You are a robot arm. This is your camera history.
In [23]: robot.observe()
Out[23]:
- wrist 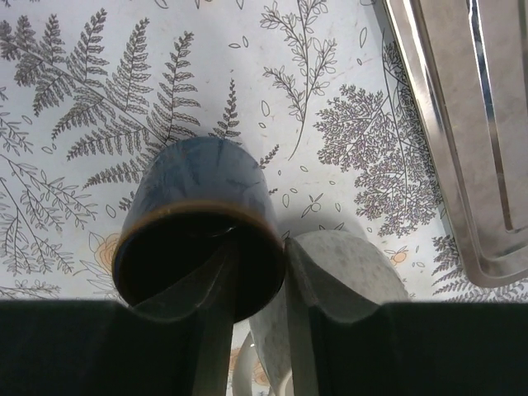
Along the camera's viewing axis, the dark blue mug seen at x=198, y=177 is 121 mm out.
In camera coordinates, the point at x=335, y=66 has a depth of 165 mm.
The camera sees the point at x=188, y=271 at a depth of 150 mm.
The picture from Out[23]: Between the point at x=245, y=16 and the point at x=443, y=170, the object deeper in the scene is the point at x=443, y=170.
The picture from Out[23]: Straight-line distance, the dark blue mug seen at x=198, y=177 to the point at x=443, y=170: 151 mm.
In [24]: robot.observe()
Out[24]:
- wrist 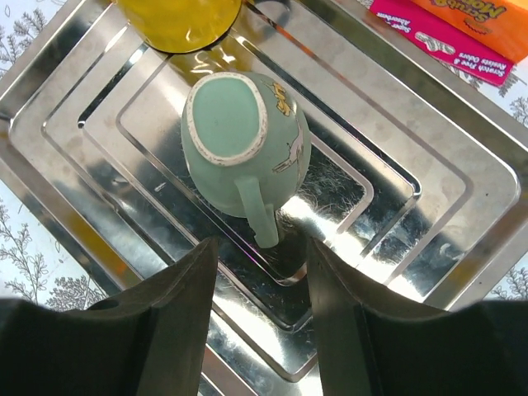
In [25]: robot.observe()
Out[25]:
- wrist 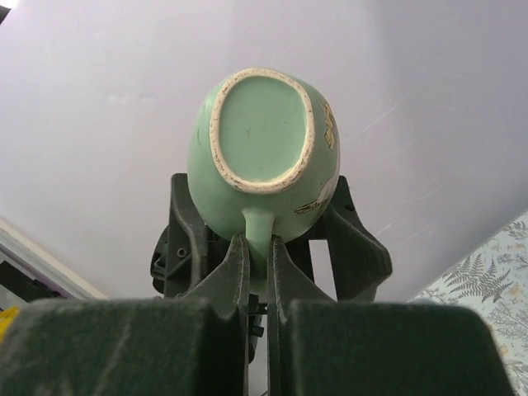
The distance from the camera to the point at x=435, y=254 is 707 mm.
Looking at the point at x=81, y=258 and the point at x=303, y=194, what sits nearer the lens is the point at x=303, y=194.
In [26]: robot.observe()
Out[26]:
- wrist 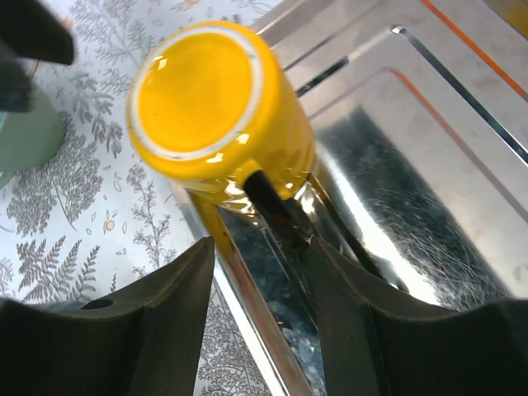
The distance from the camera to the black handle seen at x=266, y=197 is 153 mm.
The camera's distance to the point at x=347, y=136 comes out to 214 mm.
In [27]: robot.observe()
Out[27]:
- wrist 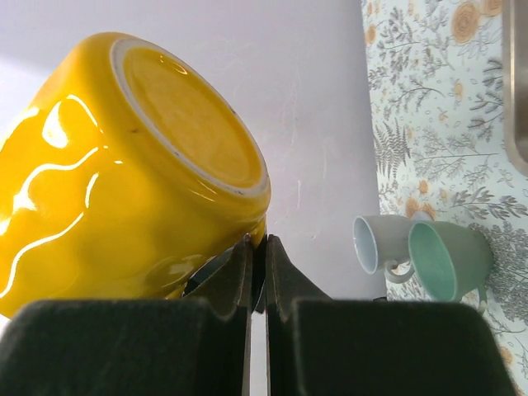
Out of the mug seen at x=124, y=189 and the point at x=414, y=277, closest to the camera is the mug seen at x=124, y=189.
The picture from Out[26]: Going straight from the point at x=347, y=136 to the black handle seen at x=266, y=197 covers 91 mm.
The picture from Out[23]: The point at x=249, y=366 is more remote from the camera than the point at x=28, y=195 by 41 mm.
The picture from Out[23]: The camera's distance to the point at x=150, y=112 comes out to 165 mm.
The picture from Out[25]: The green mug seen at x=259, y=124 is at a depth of 125 mm.
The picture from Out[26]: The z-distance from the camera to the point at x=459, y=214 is 185 mm.
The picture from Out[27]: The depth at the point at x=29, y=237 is 101 mm.
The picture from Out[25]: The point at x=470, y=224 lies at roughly 687 mm from the camera.
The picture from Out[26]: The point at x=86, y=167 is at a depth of 277 mm.
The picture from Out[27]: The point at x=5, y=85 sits 575 mm from the camera.
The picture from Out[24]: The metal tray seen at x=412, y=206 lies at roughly 209 mm from the camera.
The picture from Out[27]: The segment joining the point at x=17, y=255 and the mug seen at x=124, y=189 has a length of 49 mm.
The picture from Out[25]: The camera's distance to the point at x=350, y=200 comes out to 240 mm.
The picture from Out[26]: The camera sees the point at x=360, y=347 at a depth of 70 mm.
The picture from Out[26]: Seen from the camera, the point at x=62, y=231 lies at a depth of 270 mm.
